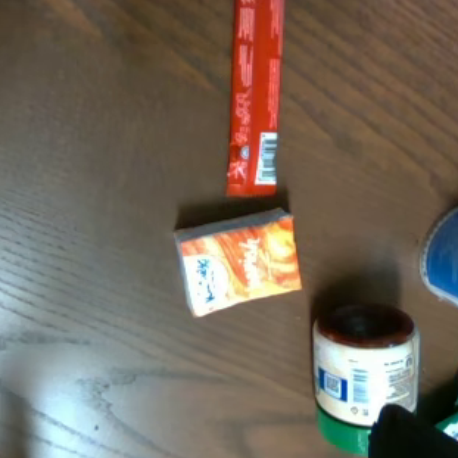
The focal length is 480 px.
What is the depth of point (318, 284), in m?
0.344
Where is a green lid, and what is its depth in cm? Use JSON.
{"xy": [345, 436], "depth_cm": 32.1}
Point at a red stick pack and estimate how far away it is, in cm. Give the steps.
Location: (261, 171)
Edge pixels: (232, 95), (279, 97)
Size in pixels = √((279 − 232)² + (97 − 95)²) = 47 px
Actual size ≈ 2.9 cm
Depth = focal length × actual size / size in pixels = 480 × 2.9 / 47 = 29.6 cm
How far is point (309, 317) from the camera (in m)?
0.350
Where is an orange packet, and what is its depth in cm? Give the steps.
Location: (237, 255)
Edge pixels: (183, 274), (295, 250)
Size in pixels = √((295 − 183)² + (274 − 250)²) = 115 px
Actual size ≈ 7.2 cm
Depth = focal length × actual size / size in pixels = 480 × 7.2 / 115 = 30.1 cm
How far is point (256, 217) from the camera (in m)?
0.300
